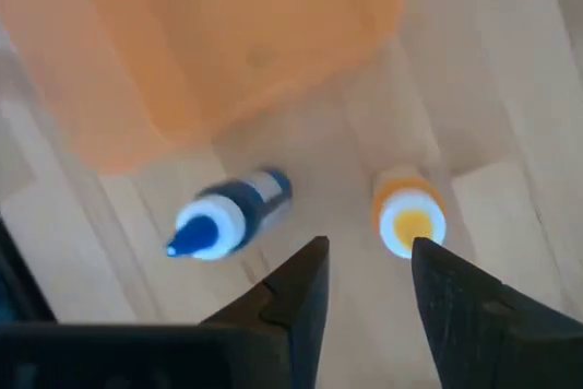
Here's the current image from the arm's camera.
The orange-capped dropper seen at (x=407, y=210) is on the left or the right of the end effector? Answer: right
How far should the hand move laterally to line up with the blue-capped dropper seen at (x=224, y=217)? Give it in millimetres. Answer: left by 62 millimetres
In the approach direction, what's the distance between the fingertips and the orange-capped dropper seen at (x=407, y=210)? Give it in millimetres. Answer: 39 millimetres
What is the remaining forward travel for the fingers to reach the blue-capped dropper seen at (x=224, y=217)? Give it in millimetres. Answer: 44 millimetres
